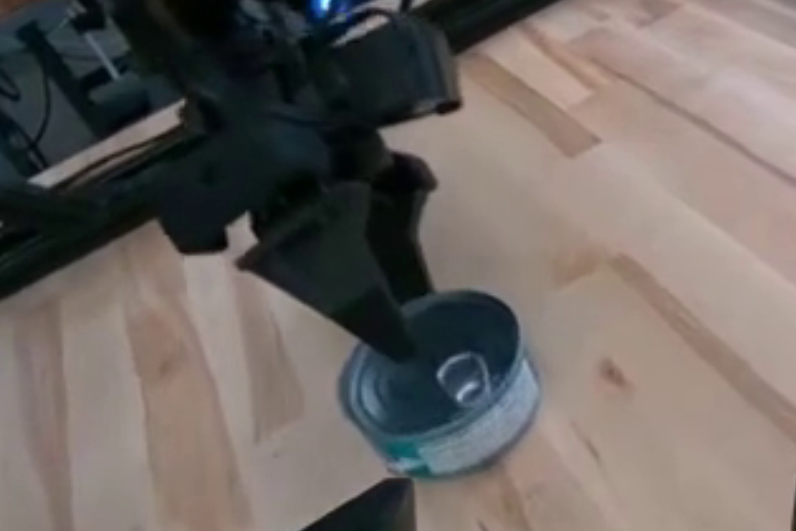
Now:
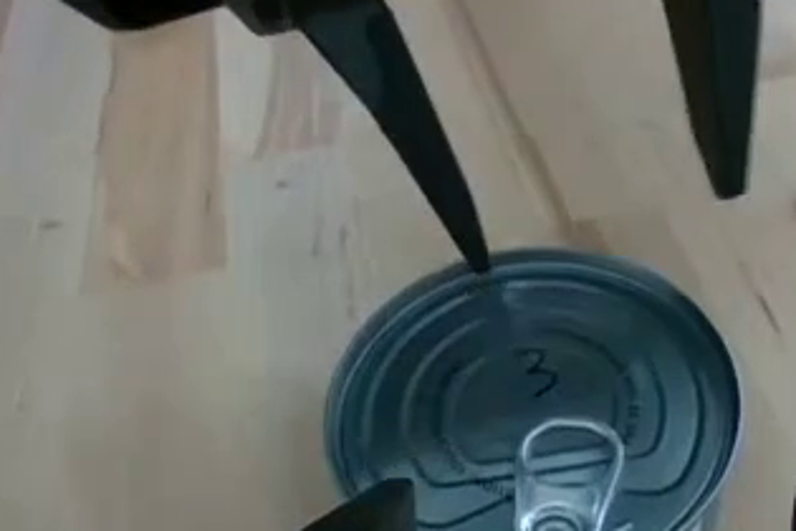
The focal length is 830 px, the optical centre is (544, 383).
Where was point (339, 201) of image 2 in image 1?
[312, 454]
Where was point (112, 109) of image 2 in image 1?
[149, 432]
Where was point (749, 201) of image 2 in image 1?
[572, 375]
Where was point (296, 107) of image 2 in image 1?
[270, 394]
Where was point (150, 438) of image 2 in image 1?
out of view
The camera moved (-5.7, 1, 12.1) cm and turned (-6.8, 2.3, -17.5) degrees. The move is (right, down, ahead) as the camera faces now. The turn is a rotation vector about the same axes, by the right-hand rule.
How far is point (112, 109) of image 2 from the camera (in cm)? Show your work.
In image 1: (149, 432)
Lens distortion: small
Corrected for the turn = (149, 432) rotated by (6.8, -2.3, 17.5) degrees = (123, 205)
Disparity in y = 205 − 109 = 96 px
Pixels from centre = 205 − 383 = -178 px
Depth = (focal length × move down − pixels from centre × move ahead) / disparity = (830 × 1 − (-178) × 12.1) / 96 = (830 − (-2153.8)) / 96 = 2983.8 / 96 = 31.1 cm
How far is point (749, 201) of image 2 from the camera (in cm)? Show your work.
In image 1: (572, 375)
Lens distortion: small
Corrected for the turn = (572, 375) rotated by (6.8, -2.3, 17.5) degrees = (555, 281)
Disparity in x = 555 − 749 = -194 px
Pixels from centre = 555 − 544 = 11 px
Depth = (focal length × move right − pixels from centre × move ahead) / disparity = (830 × (-5.7) − 11 × 12.1) / (-194) = (-4731 − 133.1) / (-194) = -4864.1 / (-194) = 25.1 cm
